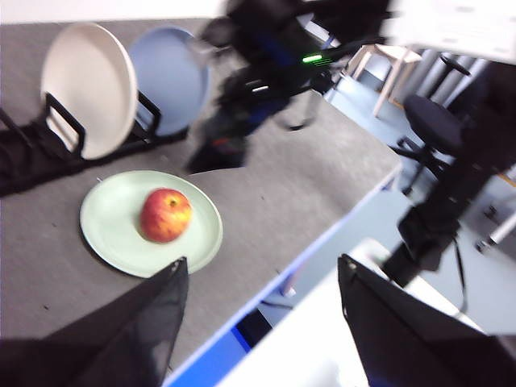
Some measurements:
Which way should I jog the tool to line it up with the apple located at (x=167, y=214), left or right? left
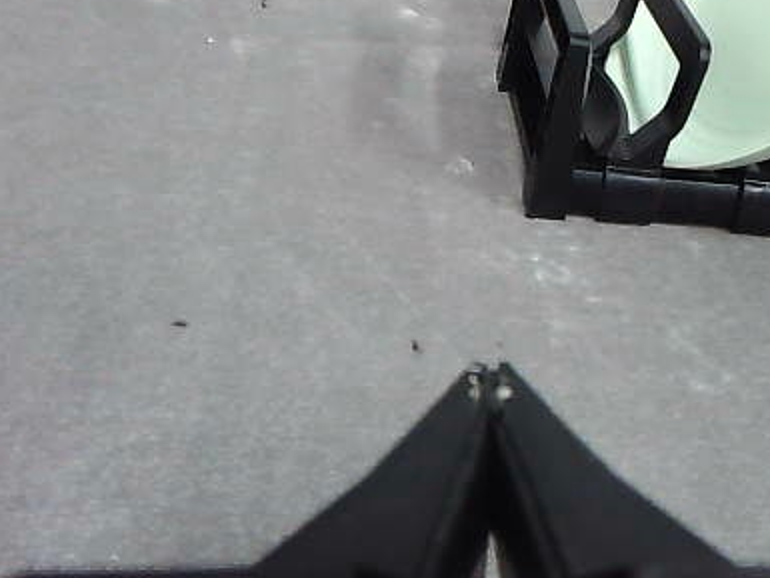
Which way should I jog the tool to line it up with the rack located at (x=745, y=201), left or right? right
